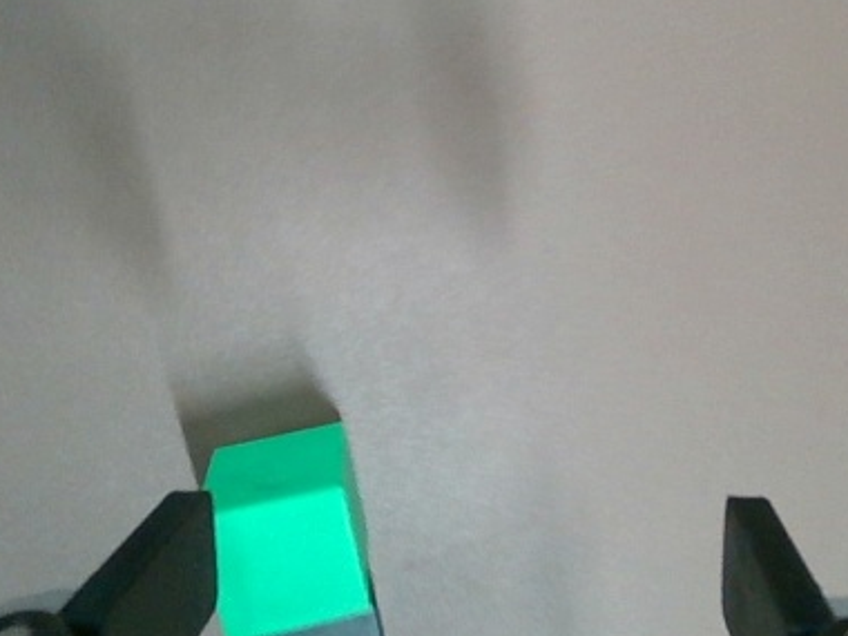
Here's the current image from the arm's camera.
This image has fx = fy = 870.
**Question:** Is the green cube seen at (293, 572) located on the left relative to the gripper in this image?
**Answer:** Yep

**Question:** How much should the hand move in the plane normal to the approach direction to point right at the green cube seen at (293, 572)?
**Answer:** Left: 4.3 cm, then down: 2.0 cm

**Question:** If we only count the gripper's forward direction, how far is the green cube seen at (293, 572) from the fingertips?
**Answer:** ~3.1 cm

